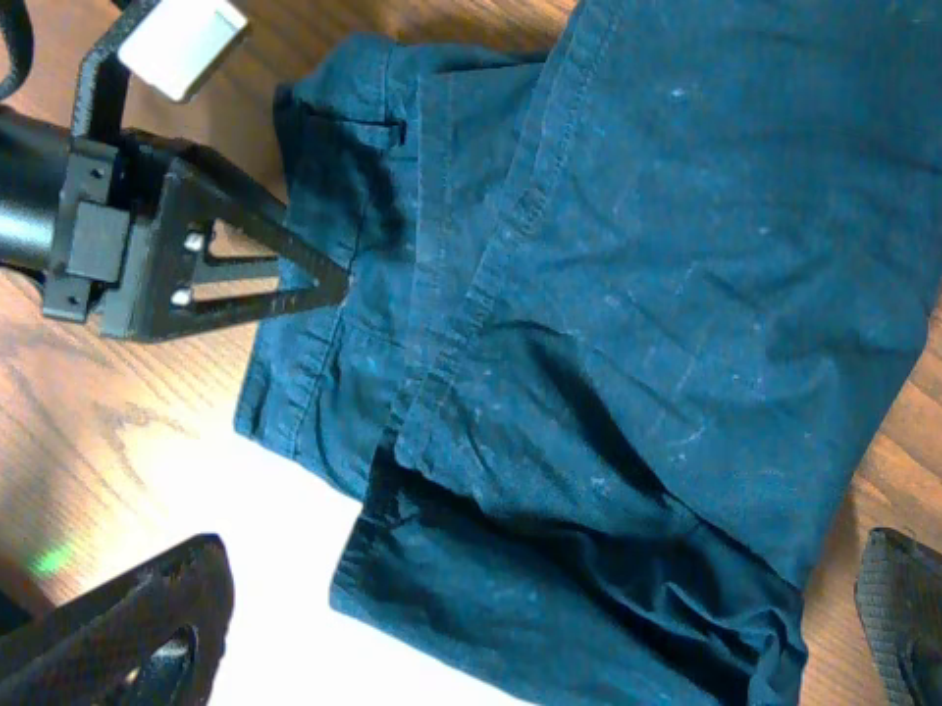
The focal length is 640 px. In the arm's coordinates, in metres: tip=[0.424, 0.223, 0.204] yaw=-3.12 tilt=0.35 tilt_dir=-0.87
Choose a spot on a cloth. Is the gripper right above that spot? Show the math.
Cloth: pixel (705, 255)
Spot straight below the gripper: (640, 357)
Error right in the image ≈ 0.026 m
Error up in the image ≈ 0.046 m
Image right, in the arm's axes = (cos(yaw), sin(yaw)) = (cos(-3.12), sin(-3.12)) = (-1.000, -0.022)
Image up, in the arm's axes = (-sin(yaw), cos(yaw)) = (0.022, -1.000)
Move = error right × image right + error up × image up = 0.026 × (-1.000, -0.022) + 0.046 × (0.022, -1.000) = (-0.025, -0.047) m
Target = tip + move = (0.424, 0.223) + (-0.025, -0.047) = (0.399, 0.176) m
Distance to move = √((-0.025)² + (-0.047)²) = 0.053 m
Lined up (within 0.02 m)? 0.053 ≥ 0.02, so no
